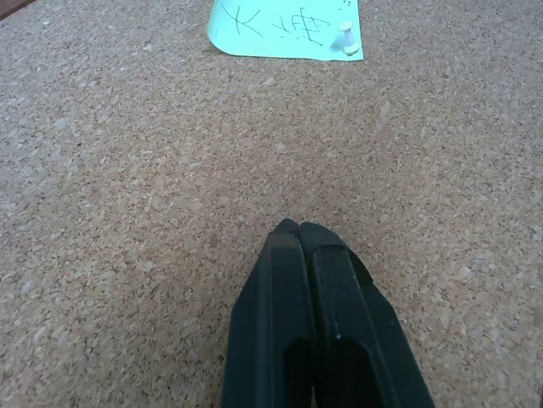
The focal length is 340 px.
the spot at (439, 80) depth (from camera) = 5.5 inches.
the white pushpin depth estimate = 6.0 inches.
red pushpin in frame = No.
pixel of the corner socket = No corner socket visible.
